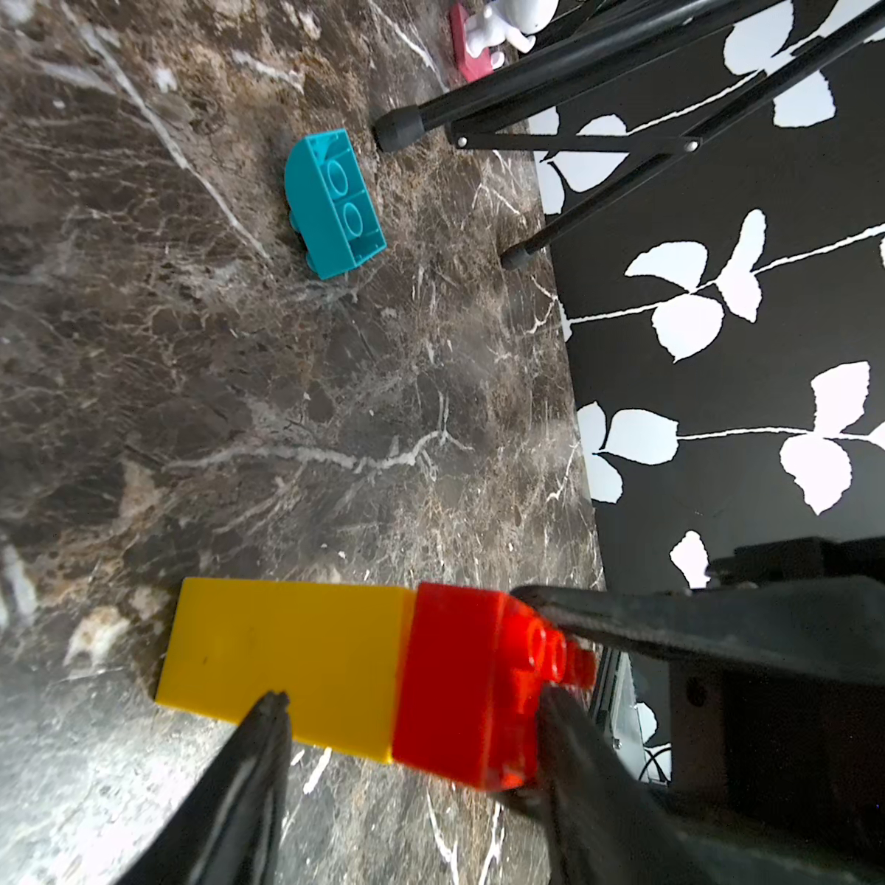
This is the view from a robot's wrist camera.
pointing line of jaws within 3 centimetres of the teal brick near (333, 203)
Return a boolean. False
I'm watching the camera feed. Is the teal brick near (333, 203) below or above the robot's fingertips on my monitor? Above.
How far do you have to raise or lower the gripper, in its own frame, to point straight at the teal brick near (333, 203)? Up: 7.3 centimetres.
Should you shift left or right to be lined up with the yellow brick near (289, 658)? Left.
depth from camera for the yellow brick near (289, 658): Around 11.3 centimetres.
